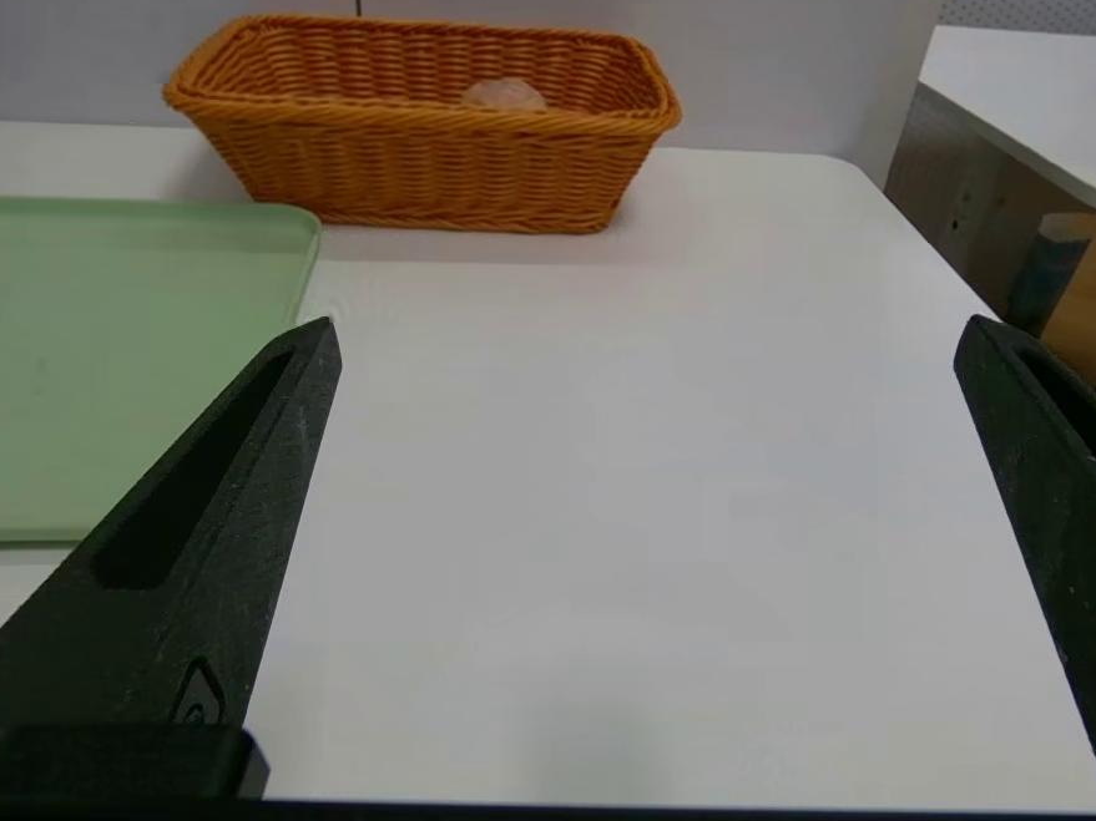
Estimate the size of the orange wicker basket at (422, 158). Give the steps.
Real size: about 26.0 cm
Edges: (180, 111), (658, 137)
Apparent size = sqrt((658 - 180)^2 + (137 - 111)^2) = 479 px
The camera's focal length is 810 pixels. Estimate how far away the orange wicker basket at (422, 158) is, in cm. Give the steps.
Distance = focal length * real size / apparent size = 810 * 26.0 / 479 = 44.0 cm
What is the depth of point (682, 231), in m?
0.54
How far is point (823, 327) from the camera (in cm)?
45.5
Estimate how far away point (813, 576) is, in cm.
30.7
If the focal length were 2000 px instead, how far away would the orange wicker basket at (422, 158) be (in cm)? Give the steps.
Distance = focal length * real size / apparent size = 2000 * 26.0 / 479 = 108.6 cm
